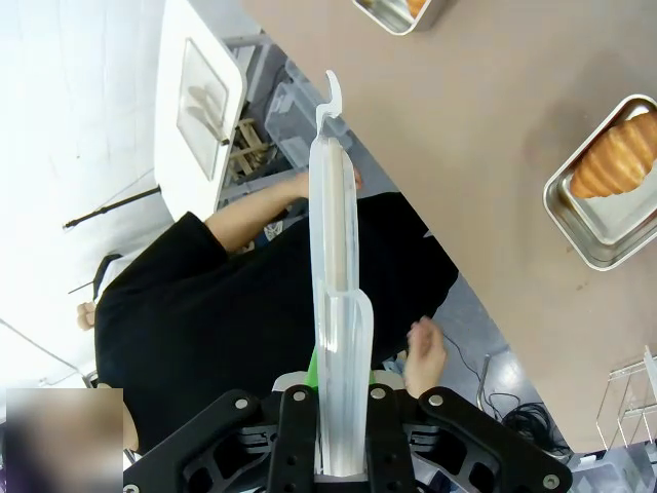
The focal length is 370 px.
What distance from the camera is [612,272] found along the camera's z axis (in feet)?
1.25

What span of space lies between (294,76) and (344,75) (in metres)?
1.49

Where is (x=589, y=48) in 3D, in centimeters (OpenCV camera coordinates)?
(29.1, -22.1, 29.8)

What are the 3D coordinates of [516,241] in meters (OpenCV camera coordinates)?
(0.266, -0.007, 0.482)

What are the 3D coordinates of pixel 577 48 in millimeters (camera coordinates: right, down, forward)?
(280, -224, 309)

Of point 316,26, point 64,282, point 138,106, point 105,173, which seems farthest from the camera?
point 64,282

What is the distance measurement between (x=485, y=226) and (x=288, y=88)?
1.77m

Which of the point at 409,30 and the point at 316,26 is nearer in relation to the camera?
the point at 409,30

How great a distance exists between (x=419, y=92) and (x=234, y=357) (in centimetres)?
48.6

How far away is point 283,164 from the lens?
226.2 centimetres

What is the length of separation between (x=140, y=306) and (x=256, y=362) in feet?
0.71

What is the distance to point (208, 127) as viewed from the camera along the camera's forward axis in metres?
1.05

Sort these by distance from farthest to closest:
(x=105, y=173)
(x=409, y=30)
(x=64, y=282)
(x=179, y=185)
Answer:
(x=64, y=282) → (x=105, y=173) → (x=179, y=185) → (x=409, y=30)

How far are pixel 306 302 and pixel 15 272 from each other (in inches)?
112.96

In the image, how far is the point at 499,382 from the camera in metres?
1.75

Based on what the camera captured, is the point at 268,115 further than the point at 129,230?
No

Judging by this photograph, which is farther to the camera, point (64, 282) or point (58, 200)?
point (64, 282)

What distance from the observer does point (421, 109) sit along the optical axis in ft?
1.69

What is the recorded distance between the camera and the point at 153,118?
6.819 feet

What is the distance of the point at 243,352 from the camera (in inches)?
21.72

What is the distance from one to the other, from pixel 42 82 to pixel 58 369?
12.916ft

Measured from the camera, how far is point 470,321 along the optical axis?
1.76m

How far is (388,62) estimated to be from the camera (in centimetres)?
51.9
